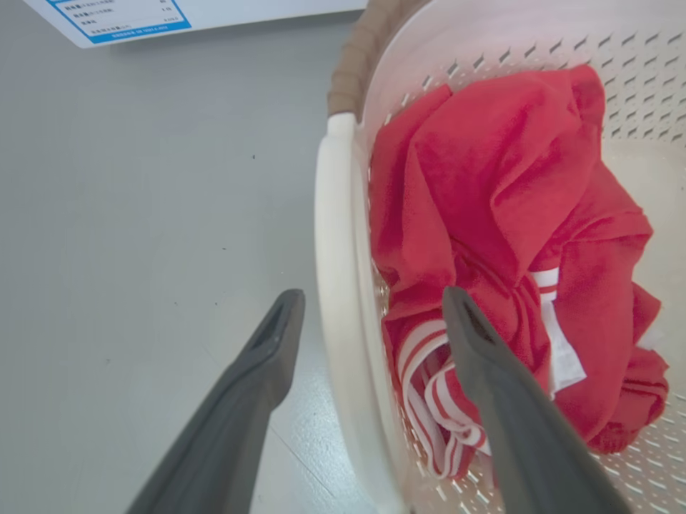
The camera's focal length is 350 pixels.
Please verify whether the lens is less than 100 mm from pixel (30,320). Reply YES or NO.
NO

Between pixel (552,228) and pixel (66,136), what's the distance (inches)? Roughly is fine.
~13 in

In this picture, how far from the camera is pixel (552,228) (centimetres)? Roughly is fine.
~15 cm

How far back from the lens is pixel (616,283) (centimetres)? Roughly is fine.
~16 cm

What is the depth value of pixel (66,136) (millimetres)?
~266 mm

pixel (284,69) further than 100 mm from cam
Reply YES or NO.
YES

